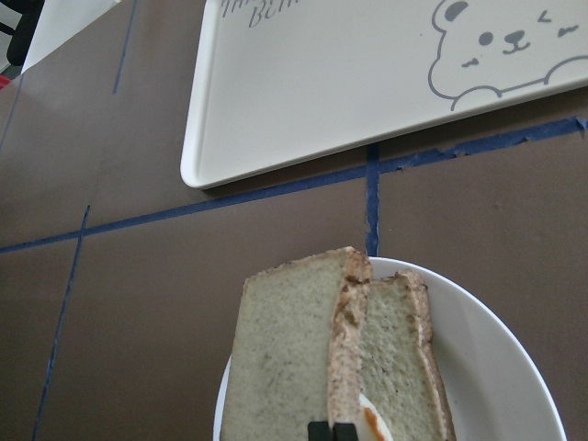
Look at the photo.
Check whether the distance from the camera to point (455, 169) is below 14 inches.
Yes.

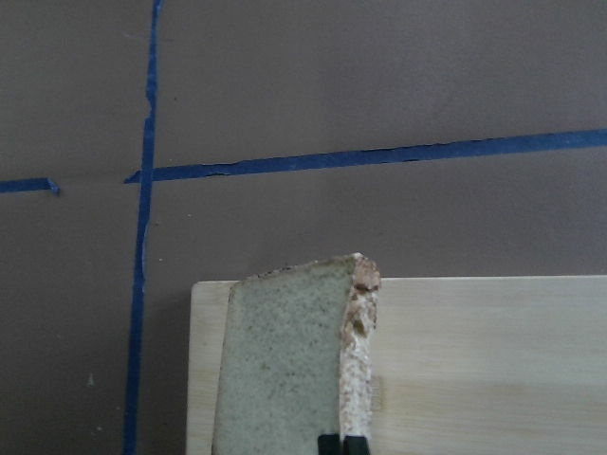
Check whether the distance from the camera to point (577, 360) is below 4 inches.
No.

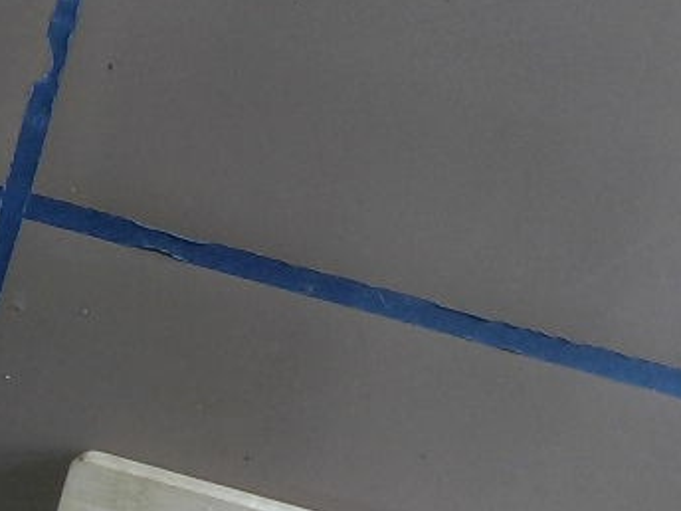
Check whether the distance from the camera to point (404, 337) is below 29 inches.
Yes.

